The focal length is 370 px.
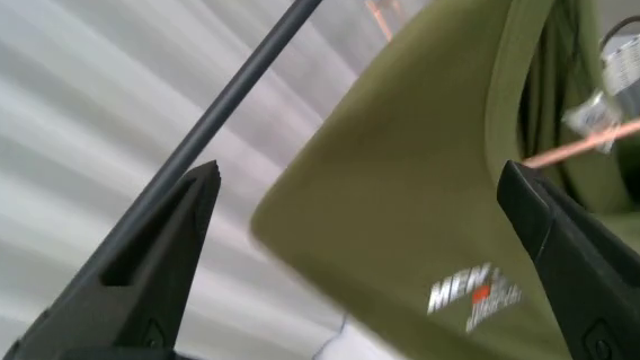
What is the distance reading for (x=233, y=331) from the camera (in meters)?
1.29

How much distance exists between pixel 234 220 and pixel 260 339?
0.52 m

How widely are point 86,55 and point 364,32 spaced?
0.79 m

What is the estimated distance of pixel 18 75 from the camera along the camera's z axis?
0.80 metres

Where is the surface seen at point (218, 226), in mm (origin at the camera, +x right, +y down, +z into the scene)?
(-310, 141, 1128)

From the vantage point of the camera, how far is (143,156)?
3.161 feet

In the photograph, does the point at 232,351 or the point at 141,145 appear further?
the point at 232,351

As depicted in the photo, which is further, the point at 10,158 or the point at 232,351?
the point at 232,351

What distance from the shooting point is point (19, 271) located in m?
0.90

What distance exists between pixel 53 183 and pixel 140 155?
20.3 centimetres

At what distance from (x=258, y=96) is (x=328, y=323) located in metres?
0.96

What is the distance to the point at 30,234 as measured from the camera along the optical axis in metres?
0.91

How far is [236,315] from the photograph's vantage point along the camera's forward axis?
1.28 meters

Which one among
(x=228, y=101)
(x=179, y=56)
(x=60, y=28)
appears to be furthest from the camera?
(x=179, y=56)

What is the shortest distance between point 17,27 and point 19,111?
0.575 ft

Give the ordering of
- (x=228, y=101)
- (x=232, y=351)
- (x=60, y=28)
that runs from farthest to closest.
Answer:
(x=232, y=351), (x=60, y=28), (x=228, y=101)

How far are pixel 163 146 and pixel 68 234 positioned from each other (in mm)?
325

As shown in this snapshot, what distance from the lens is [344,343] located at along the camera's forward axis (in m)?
1.47

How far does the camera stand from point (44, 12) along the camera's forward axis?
31.16 inches

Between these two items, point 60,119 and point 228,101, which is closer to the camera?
point 228,101

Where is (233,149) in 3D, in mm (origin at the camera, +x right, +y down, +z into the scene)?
(-253, -90, 1093)

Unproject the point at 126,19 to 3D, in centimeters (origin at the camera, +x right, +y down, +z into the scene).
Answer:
(-45.2, -37.6, 86.8)

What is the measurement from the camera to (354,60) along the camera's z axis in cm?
119.6
